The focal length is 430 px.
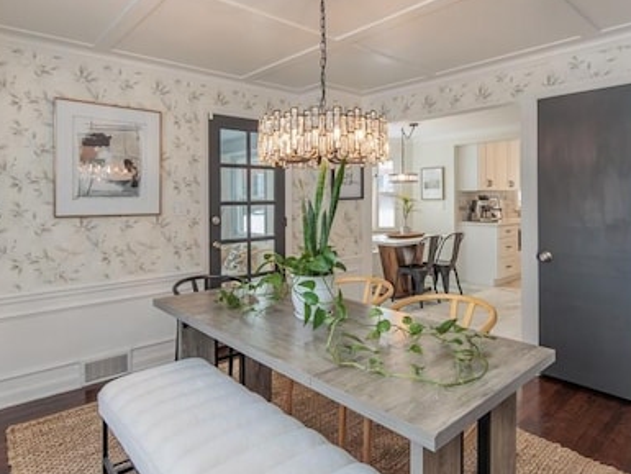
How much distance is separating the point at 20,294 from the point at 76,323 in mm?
407

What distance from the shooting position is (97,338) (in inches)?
128

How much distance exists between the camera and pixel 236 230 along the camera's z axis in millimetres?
3862

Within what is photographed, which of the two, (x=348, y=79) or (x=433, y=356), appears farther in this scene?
(x=348, y=79)

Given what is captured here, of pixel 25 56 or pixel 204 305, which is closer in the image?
pixel 204 305

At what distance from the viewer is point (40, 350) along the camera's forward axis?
3.03m

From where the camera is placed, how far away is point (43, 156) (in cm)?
294

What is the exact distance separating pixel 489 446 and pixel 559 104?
8.18 feet

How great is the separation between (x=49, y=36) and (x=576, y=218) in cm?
372

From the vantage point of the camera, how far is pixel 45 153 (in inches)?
116

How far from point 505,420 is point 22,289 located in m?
2.96

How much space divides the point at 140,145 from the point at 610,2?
10.4 ft

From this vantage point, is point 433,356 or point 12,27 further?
point 12,27

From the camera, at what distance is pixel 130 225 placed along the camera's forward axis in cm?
333

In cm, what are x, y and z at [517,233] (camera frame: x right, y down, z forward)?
(325, -7, 682)

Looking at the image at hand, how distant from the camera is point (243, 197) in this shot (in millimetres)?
3869

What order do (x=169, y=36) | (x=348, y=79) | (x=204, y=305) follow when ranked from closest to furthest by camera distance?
1. (x=204, y=305)
2. (x=169, y=36)
3. (x=348, y=79)

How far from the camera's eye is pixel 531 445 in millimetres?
2355

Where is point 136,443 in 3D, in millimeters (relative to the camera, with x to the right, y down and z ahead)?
(-621, 716, 1588)

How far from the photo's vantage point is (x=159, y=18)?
2465 mm

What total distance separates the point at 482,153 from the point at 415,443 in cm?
639

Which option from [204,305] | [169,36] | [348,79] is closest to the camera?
[204,305]

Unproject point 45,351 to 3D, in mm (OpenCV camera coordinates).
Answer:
(-1819, 761, 3044)
